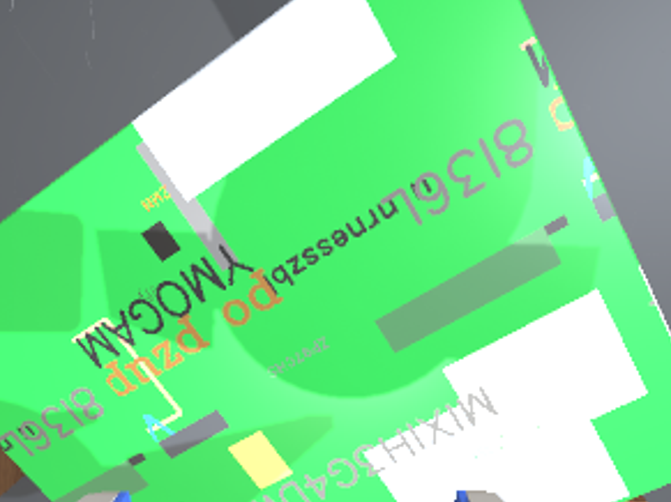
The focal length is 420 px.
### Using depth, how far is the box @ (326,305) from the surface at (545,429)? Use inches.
approximately 3.3 in

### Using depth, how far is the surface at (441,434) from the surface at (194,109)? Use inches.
approximately 5.0 in

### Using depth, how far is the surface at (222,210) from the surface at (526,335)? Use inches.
approximately 4.0 in

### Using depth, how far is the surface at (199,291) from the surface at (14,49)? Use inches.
approximately 6.1 in

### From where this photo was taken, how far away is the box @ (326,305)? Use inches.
approximately 5.2 in

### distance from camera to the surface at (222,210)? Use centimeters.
approximately 13.0 cm

